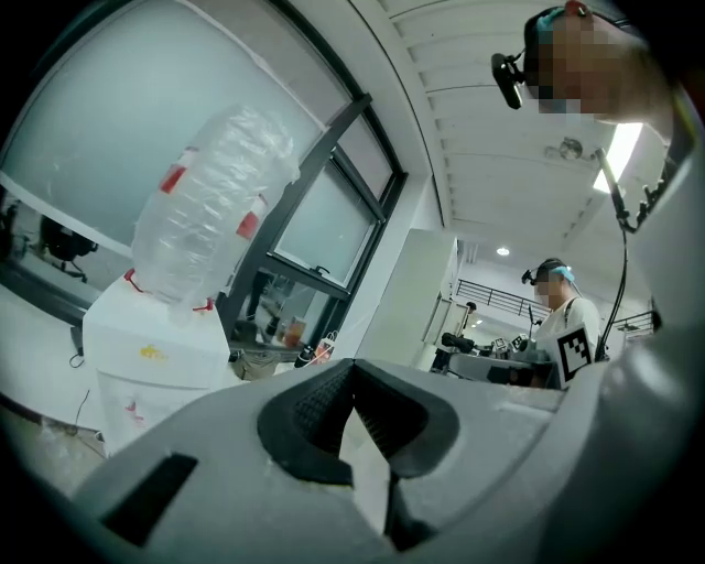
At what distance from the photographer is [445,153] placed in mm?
1517

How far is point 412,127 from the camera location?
1.150m

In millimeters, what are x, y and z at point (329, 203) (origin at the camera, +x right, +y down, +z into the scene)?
(-166, -537, 1159)

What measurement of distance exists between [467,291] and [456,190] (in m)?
7.249

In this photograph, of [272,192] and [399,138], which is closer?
[272,192]

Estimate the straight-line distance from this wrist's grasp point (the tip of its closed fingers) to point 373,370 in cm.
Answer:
2.0

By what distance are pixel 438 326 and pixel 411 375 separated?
1459 mm

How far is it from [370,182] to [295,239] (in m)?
0.961

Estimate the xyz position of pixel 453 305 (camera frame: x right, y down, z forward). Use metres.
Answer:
(0.874, 0.259, 1.299)

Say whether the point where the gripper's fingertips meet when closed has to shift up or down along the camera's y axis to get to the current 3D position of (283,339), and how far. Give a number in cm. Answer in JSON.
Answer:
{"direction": "down", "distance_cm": 53.0}

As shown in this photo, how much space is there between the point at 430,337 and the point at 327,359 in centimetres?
87.1

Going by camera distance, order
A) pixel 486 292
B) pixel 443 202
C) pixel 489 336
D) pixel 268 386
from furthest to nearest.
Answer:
pixel 486 292
pixel 489 336
pixel 443 202
pixel 268 386

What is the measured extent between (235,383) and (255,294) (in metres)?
0.575

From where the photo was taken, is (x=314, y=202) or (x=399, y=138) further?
(x=399, y=138)

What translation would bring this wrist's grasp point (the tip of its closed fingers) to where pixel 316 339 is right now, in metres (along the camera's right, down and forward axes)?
(-0.360, 0.578, 1.443)

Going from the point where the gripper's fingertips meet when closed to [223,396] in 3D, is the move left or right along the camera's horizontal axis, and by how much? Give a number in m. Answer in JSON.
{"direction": "left", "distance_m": 0.066}

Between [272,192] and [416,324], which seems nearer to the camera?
[272,192]

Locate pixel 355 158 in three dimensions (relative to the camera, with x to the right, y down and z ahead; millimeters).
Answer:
(24, -999, 1232)

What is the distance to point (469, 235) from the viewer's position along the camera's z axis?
7.587ft

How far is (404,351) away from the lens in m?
1.132

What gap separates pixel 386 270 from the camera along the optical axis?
1.455 meters

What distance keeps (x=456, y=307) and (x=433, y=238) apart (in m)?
0.633

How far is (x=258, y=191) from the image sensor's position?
11.66 inches

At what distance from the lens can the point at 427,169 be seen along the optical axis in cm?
155.3

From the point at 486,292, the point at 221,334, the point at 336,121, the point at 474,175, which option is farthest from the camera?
the point at 486,292

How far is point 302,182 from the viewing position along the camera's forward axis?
0.880m

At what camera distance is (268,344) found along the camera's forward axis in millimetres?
1257
